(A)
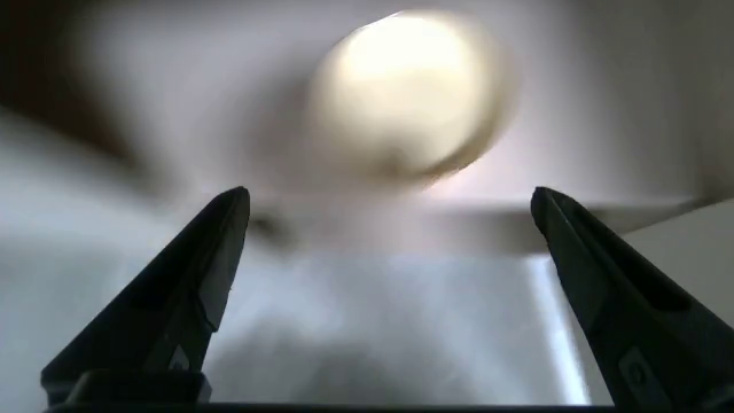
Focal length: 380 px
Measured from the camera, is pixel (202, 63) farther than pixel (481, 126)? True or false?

True.

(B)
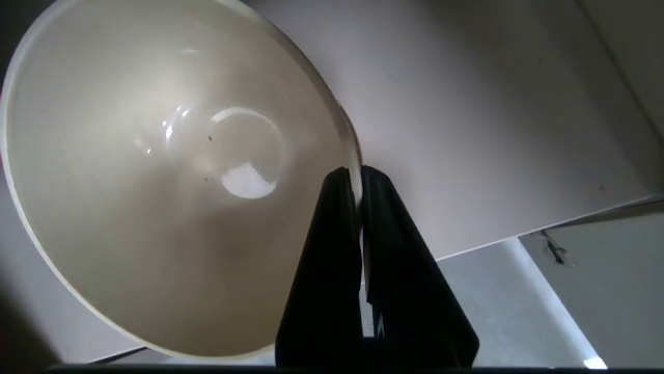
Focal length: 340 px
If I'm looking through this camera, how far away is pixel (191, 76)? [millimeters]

Approx. 169 mm.

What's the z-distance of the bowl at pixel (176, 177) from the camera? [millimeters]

Approx. 194 mm.

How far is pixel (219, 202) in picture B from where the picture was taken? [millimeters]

Approx. 196 mm.

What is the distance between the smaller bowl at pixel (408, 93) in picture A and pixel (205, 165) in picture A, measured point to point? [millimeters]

Approx. 186 mm.

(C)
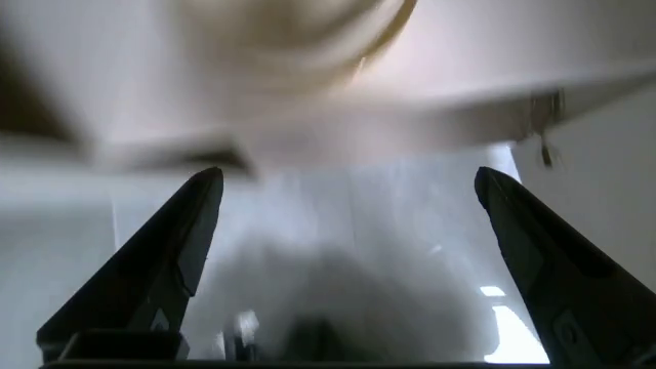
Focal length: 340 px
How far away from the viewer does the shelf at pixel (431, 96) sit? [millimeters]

Approx. 212 mm.

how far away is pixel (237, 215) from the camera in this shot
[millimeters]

Approx. 711 mm.

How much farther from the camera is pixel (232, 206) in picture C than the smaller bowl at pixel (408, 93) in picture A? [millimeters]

402 mm.

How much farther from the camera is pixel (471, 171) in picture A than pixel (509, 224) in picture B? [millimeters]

102 mm.

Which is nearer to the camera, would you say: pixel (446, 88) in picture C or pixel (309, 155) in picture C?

Pixel (446, 88) in picture C.

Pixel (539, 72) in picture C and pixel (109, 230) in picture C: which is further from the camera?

Pixel (109, 230) in picture C.

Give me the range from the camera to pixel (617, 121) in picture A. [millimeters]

Approx. 269 mm.

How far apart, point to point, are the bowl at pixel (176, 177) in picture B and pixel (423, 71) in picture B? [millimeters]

Approx. 161 mm.

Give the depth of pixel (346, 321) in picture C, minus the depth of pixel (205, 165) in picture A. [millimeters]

320 mm.

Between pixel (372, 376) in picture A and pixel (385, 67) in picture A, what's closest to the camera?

Pixel (385, 67) in picture A.

